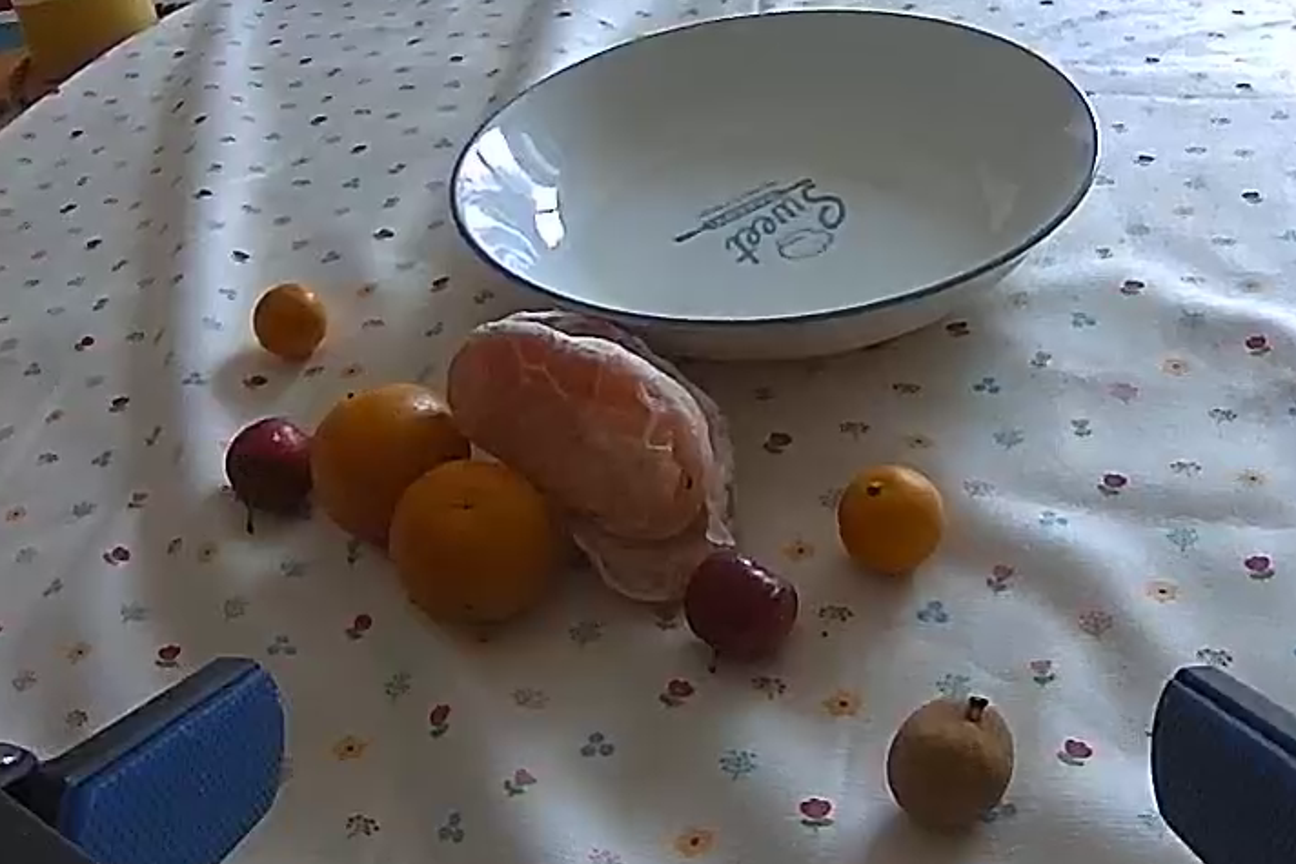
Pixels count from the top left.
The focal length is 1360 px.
[request] If something struck the white cloth at (128, 275) on its right as seen in the photo, would the white cloth at (128, 275) move toward the edge or the middle of the frame?
[reply] The edge
[request] When the small tan fruit at (951, 761) is dragged toward the photo's centre, which side of it trails, left or right?
[reply] Right
[request] Hooking the white cloth at (128, 275) and towing it leftward across the picture would take it which way, toward the centre or away from the centre?
[reply] Away from the centre
[request] If I poke the small tan fruit at (951, 761) on its left side, will it slide toward the centre of the photo?
[reply] No
